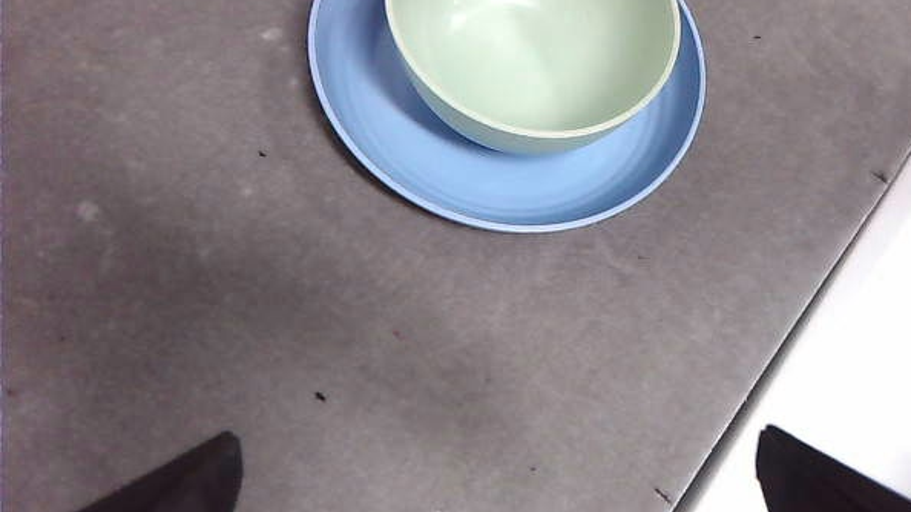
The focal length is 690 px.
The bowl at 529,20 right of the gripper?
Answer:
yes
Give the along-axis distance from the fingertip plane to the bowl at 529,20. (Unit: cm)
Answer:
30
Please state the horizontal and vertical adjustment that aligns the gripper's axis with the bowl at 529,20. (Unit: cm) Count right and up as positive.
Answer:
1, 7
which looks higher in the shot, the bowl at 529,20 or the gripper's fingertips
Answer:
the bowl at 529,20
